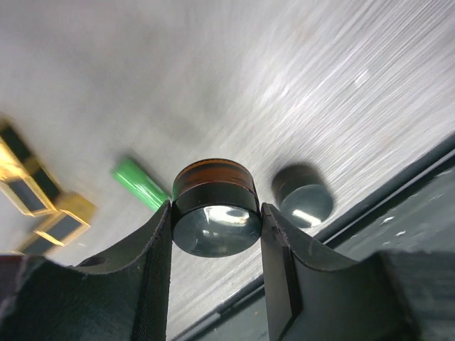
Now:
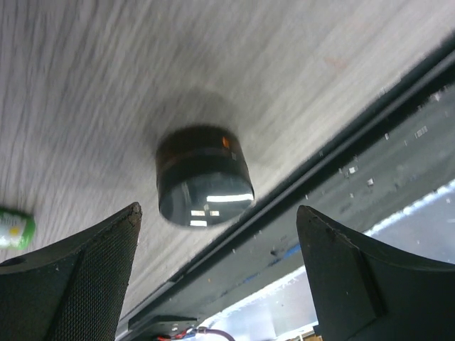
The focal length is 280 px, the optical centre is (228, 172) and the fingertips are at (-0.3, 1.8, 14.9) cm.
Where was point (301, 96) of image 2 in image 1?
[365, 156]
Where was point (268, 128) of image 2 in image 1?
[341, 175]
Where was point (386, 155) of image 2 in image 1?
[413, 211]
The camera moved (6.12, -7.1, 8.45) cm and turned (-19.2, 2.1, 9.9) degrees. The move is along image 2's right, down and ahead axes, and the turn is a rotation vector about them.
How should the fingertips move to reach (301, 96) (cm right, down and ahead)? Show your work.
Same point in image 1: (365, 156)
Lens distortion: small
Corrected for the turn = (365, 156) rotated by (19.2, -2.1, -9.9) degrees = (351, 32)
Shift in y = 32 - 96 = -64 px
Pixels from centre = 32 - 172 = -140 px
Depth = (focal length * move down - pixels from centre * move ahead) / shift = (280 * (-7.1) - (-140) * 8.45) / (-64) = (-1988 - (-1183)) / (-64) = -805 / (-64) = 12.6 cm
Right of the camera = (x - centre x) * depth / focal length = (301 - 228) * 12.6 / 280 = 3.3 cm
Down from the camera = (y - centre y) * depth / focal length = (96 - 172) * 12.6 / 280 = -3.4 cm
Offset = (right, down, depth) - fingertips = (3.3, -3.4, 12.6) - (-0.3, 1.8, 14.9) = (3.6, -5.2, -2.3) cm
If I closed now, would that point be between the fingertips? no
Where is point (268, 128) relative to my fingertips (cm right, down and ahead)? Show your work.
Same point in image 1: (341, 175)
Lens distortion: small
Corrected for the turn = (341, 175) rotated by (19.2, -2.1, -9.9) degrees = (327, 59)
Shift in y = 59 - 128 = -69 px
Pixels from centre = 59 - 172 = -113 px
Depth = (focal length * move down - pixels from centre * move ahead) / shift = (280 * (-7.1) - (-113) * 8.45) / (-69) = (-1988 - (-954.85)) / (-69) = -1033.15 / (-69) = 15.0 cm
Right of the camera = (x - centre x) * depth / focal length = (268 - 228) * 15.0 / 280 = 2.1 cm
Down from the camera = (y - centre y) * depth / focal length = (128 - 172) * 15.0 / 280 = -2.4 cm
Offset = (right, down, depth) - fingertips = (2.1, -2.4, 15.0) - (-0.3, 1.8, 14.9) = (2.4, -4.2, 0.1) cm
If I closed now, would that point be between the fingertips? no
